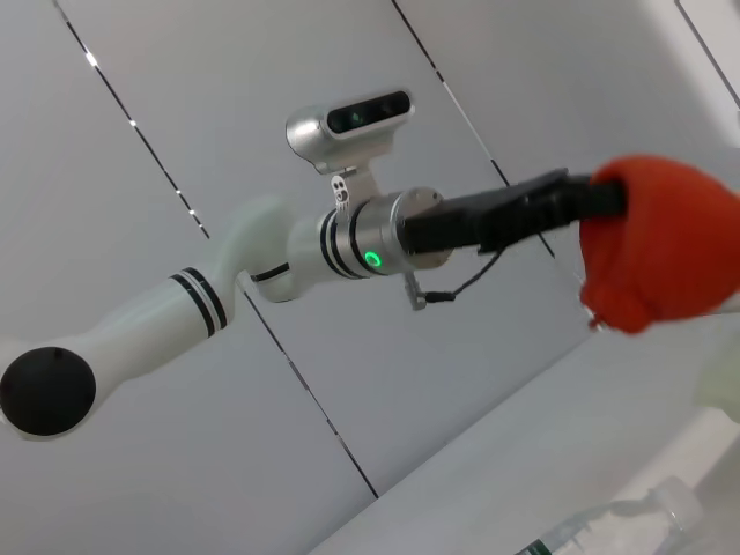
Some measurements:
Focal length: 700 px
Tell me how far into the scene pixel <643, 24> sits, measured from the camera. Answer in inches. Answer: Approximately 27.0 inches.
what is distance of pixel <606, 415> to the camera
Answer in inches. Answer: Approximately 28.9 inches.
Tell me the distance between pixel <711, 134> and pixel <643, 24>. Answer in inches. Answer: Approximately 5.0 inches.
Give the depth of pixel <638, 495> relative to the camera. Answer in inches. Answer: Approximately 21.6 inches.
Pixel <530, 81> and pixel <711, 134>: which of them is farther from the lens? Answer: Pixel <530, 81>.
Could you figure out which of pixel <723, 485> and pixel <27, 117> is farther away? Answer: Pixel <27, 117>.
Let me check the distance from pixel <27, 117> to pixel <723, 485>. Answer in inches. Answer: Approximately 33.5 inches.
